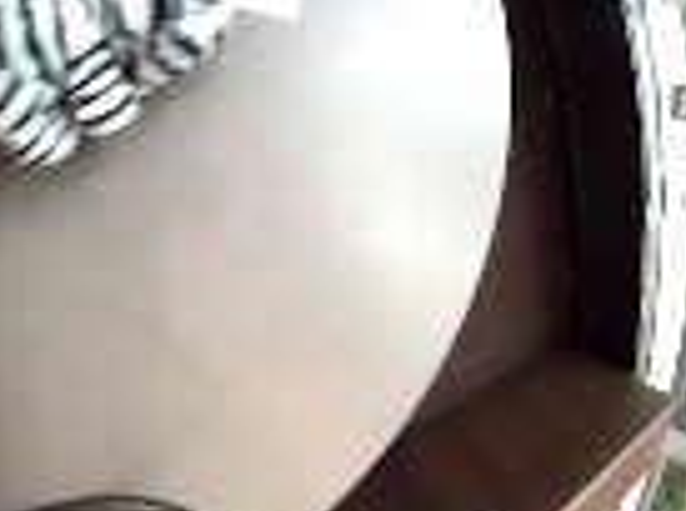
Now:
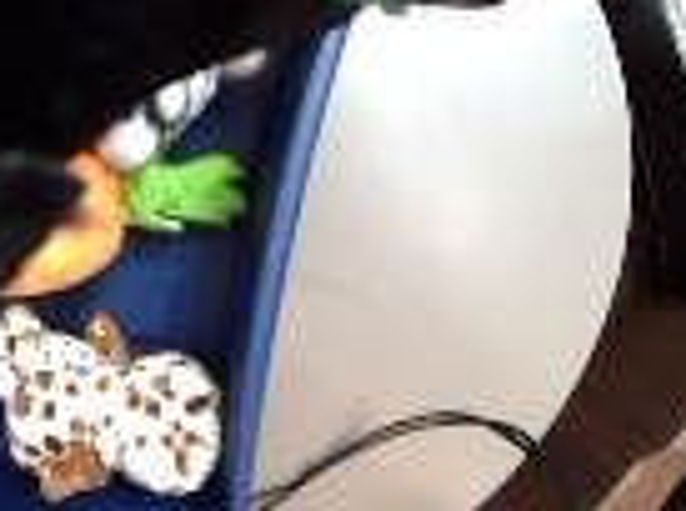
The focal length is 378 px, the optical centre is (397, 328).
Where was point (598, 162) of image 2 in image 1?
[437, 164]
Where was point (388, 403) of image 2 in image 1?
[68, 450]
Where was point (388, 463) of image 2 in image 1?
out of view
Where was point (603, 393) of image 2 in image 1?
[481, 451]
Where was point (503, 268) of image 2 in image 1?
[236, 295]
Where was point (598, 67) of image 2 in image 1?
[465, 34]
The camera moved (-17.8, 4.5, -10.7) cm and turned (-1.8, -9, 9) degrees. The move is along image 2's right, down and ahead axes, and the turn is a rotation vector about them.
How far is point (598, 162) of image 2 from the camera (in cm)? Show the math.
Match in image 1: (437, 164)
Lens distortion: too large to triangulate
Estimated depth ≈ 38.4 cm
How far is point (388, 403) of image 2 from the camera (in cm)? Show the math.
Match in image 1: (68, 450)
Lens distortion: too large to triangulate
Estimated depth ≈ 35.3 cm
